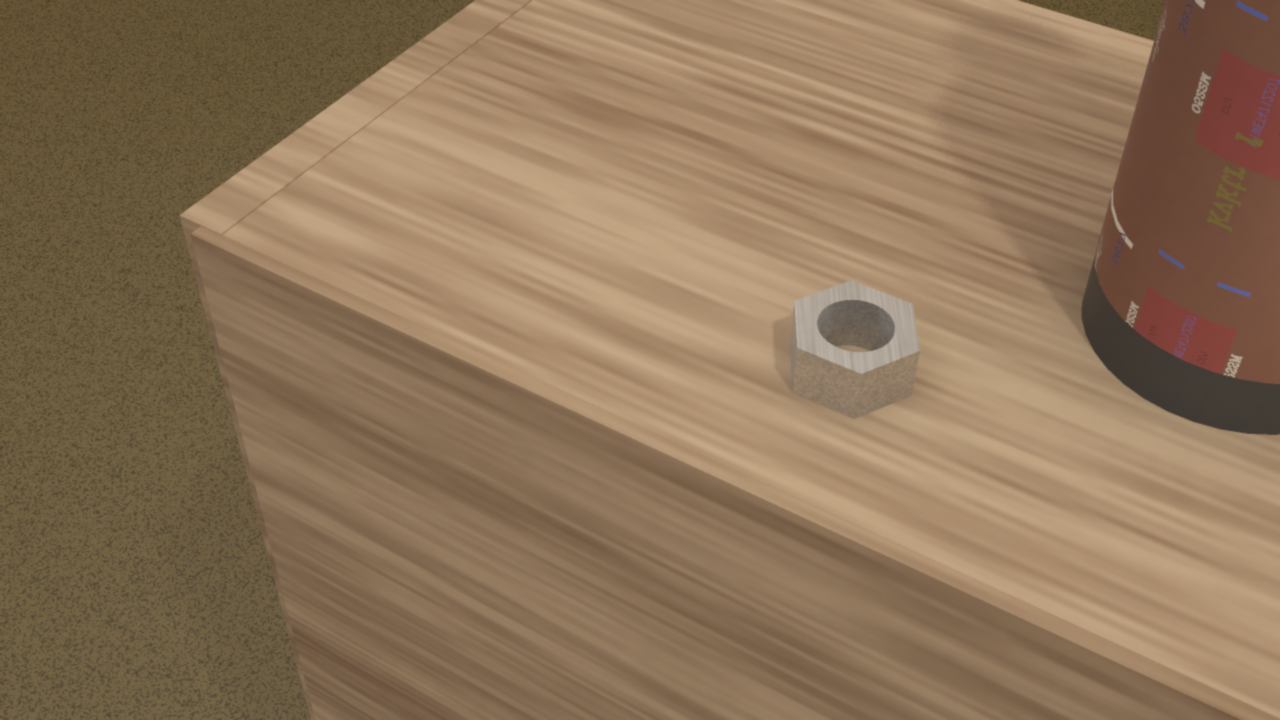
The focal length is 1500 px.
Q: How far is the nut @ column 857, row 327 from where the picture was taken? (in cm)
A: 33.2 centimetres
Q: Estimate the camera's range to the point at column 886, row 301. (in cm)
A: 32.6 centimetres
Q: Depth to the point at column 526, row 105, please. (in cm)
A: 40.3 centimetres
Q: What's the depth to the point at column 703, row 286? (in cm)
A: 35.0 centimetres
